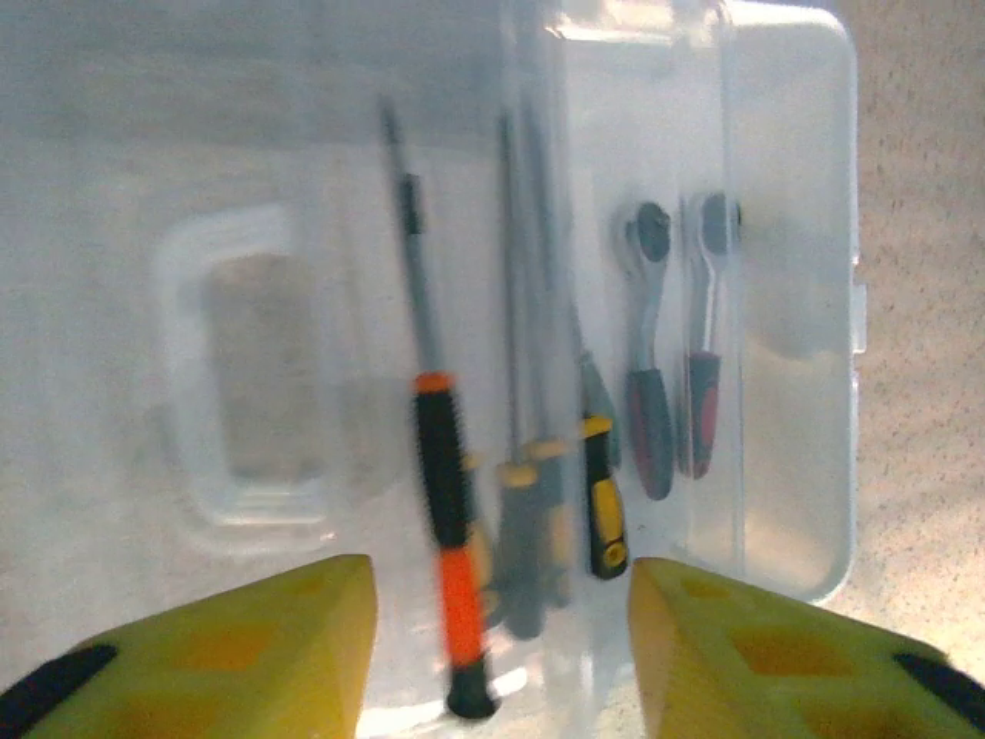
From the end effector fingertips to the screwdriver at pixel (436, 414) it is 7 centimetres.
